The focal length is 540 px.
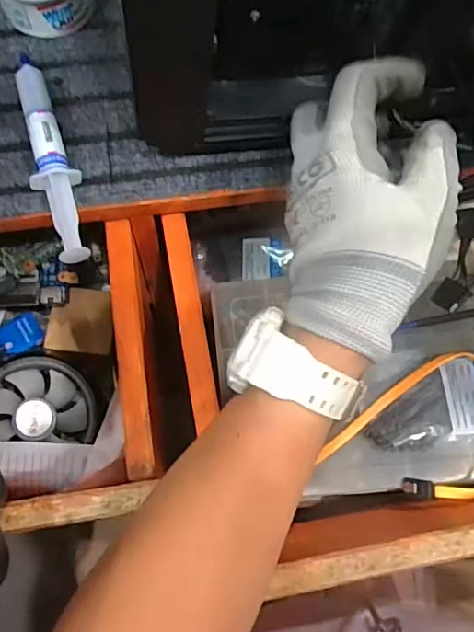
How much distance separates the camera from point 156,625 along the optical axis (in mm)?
250

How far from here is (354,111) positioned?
27.3 cm

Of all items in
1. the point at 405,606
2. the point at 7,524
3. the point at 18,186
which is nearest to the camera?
the point at 7,524

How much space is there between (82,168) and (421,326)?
0.30 m

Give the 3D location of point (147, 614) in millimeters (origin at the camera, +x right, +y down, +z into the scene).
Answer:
(-41, 136, 250)

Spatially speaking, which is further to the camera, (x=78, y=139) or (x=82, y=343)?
(x=82, y=343)

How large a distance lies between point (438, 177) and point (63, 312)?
0.34 meters

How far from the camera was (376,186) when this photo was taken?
26.1 centimetres

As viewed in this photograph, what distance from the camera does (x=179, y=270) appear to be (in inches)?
15.36

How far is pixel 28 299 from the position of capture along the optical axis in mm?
456

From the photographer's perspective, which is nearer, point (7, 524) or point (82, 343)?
point (7, 524)

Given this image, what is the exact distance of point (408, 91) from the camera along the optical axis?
0.966 feet

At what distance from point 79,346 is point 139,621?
10.62 inches

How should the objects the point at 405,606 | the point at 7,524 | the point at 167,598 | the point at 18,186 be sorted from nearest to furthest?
1. the point at 167,598
2. the point at 7,524
3. the point at 18,186
4. the point at 405,606

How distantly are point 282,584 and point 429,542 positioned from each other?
92 millimetres

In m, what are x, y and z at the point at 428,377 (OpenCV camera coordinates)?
(0.152, 0.049, 0.440)

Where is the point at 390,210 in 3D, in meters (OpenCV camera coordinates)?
(0.073, -0.051, 0.259)

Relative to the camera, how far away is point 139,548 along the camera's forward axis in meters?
0.26

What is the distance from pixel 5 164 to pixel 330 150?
242mm

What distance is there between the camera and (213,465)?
0.887ft

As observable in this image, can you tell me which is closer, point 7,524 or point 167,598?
point 167,598

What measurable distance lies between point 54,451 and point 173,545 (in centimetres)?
19.9

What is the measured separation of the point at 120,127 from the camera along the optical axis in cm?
39.4
